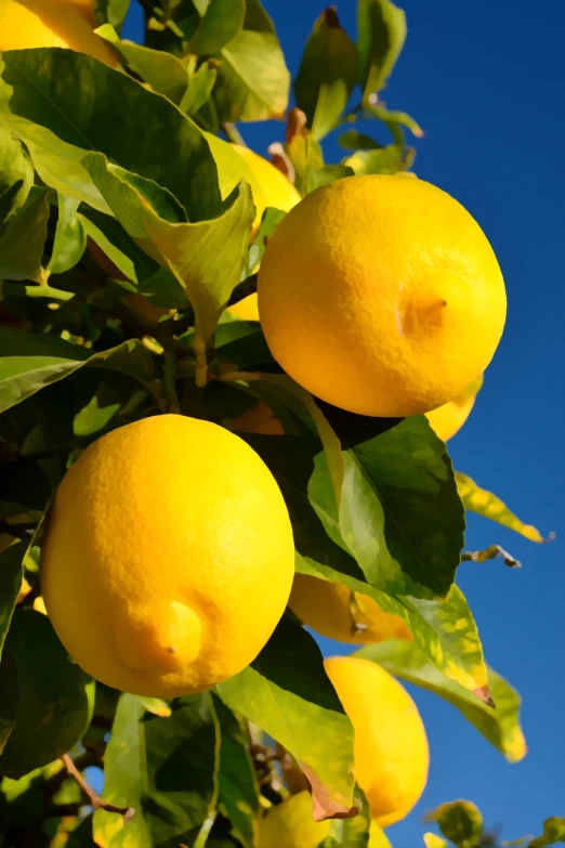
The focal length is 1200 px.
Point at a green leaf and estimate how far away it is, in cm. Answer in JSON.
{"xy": [342, 565], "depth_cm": 35.7}
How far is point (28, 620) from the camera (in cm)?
38.4
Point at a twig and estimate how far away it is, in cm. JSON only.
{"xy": [91, 792], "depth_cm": 38.5}
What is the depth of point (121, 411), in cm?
35.8
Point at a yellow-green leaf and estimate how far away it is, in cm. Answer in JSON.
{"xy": [493, 508], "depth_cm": 42.1}
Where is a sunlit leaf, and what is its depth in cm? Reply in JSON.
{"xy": [299, 713], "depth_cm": 35.5}
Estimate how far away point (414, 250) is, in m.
0.311
